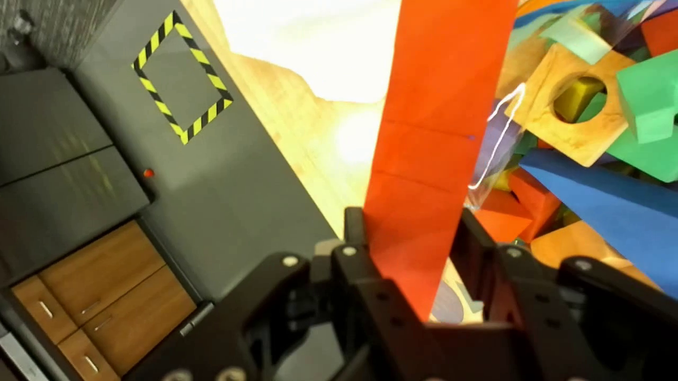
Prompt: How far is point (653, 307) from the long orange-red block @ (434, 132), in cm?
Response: 8.1

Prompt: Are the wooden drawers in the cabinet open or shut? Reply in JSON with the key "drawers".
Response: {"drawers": "shut"}

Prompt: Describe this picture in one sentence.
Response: A black gripper is over a long orange-red piece, with a pile of colourful blocks on the right and a grey floor and wooden drawers on the left.

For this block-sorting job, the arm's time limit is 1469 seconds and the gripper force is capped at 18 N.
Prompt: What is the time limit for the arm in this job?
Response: The arm's time limit is 1469 seconds.

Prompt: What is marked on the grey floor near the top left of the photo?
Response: A rectangle outlined in yellow and black striped tape is marked on the grey floor.

